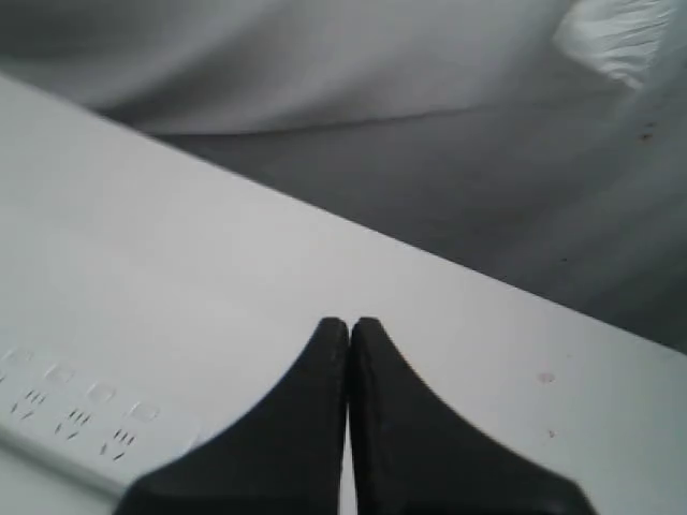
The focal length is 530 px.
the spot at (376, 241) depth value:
70.3 centimetres.
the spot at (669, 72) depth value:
70.1 centimetres.
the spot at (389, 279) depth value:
64.9 centimetres.
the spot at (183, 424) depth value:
43.1 centimetres.
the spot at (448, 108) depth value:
82.8 centimetres.
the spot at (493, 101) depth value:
80.0 centimetres.
